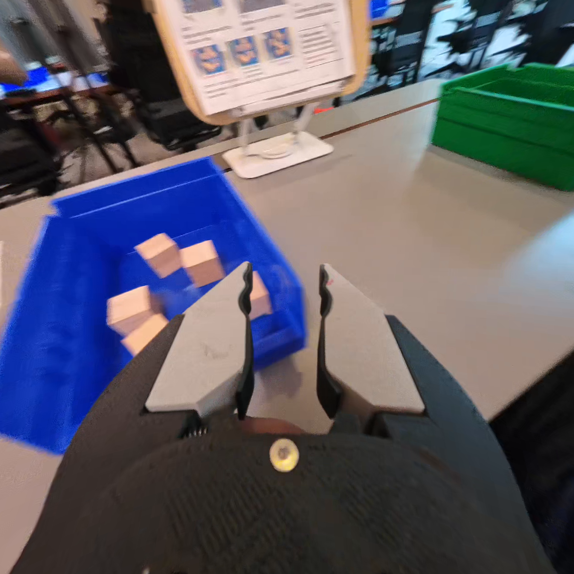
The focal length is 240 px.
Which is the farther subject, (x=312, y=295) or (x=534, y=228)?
(x=534, y=228)

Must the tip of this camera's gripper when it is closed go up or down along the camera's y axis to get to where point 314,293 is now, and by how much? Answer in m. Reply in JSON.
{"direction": "down", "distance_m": 0.022}

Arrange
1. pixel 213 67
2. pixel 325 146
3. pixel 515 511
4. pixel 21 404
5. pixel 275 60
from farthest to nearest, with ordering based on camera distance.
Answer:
pixel 325 146, pixel 275 60, pixel 213 67, pixel 21 404, pixel 515 511

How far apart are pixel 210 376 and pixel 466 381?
24.9cm

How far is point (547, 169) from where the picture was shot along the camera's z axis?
385 mm

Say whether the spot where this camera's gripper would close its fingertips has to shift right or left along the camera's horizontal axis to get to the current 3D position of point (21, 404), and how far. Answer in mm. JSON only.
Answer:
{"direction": "left", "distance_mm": 180}

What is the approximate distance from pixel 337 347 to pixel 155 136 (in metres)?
2.19

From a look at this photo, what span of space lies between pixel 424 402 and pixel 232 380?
0.05 meters

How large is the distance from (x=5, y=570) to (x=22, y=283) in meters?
0.21

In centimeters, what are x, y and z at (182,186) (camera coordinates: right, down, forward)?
(-15.3, -14.7, 35.3)

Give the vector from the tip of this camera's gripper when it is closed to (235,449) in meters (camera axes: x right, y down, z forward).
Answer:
(-0.010, 0.049, -0.102)

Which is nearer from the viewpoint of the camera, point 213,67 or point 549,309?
point 549,309

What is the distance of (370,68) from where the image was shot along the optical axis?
3363 mm

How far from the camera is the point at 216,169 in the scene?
31.6cm

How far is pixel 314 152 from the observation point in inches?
21.21

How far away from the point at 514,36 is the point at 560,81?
512.2 cm

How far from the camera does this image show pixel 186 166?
1.118ft

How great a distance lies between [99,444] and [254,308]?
214mm

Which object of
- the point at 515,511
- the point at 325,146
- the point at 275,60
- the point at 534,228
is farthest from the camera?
the point at 325,146

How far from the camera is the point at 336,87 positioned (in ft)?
1.41

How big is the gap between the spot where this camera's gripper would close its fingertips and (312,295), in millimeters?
152

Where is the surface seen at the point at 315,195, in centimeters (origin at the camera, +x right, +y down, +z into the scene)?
(5.2, -16.8, 43.9)

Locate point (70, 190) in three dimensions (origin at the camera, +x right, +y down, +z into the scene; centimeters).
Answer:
(-49.2, -21.9, 54.8)

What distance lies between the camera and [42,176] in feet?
5.22

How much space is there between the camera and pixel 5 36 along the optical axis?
3.669 feet

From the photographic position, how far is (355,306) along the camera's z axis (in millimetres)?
98
